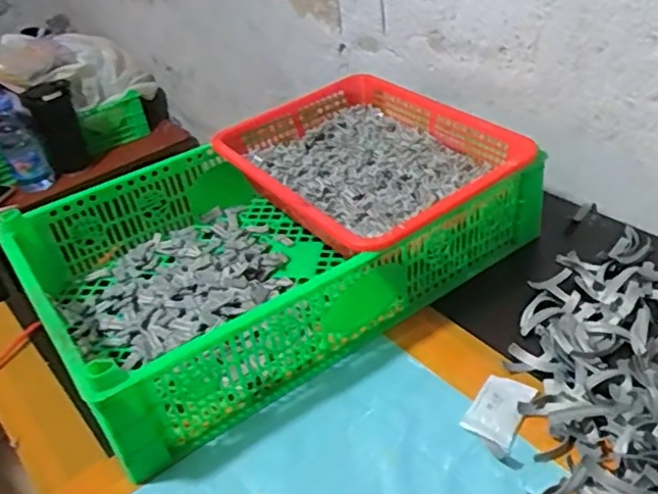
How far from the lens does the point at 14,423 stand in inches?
21.29

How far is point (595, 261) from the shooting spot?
2.032 feet

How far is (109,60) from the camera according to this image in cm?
141.1

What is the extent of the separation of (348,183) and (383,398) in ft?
0.89

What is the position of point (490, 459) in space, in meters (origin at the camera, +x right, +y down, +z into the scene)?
(0.119, 0.157, 0.459)

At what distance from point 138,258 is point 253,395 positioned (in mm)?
236

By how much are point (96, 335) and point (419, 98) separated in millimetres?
439

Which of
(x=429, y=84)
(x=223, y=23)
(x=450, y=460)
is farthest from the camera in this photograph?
(x=223, y=23)

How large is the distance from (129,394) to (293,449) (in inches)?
5.16

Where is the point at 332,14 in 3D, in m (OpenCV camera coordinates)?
(0.005, -0.341, 0.925)

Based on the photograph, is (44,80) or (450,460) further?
(44,80)

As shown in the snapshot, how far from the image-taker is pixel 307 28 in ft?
3.28

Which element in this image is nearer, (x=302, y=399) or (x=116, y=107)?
(x=302, y=399)

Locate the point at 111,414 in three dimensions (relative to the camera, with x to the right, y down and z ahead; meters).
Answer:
(-0.146, 0.113, 0.434)

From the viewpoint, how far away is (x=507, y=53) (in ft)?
2.33

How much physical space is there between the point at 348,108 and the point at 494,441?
1.504ft

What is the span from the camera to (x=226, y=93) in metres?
1.33

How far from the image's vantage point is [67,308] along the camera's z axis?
631 mm

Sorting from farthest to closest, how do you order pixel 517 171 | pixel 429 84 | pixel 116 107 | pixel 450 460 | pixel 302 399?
pixel 116 107 > pixel 429 84 > pixel 517 171 > pixel 302 399 > pixel 450 460

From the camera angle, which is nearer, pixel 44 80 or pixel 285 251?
pixel 285 251

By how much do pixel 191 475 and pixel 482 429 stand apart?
0.22m

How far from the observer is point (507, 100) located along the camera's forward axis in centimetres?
74.5

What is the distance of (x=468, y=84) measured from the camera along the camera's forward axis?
2.510 ft
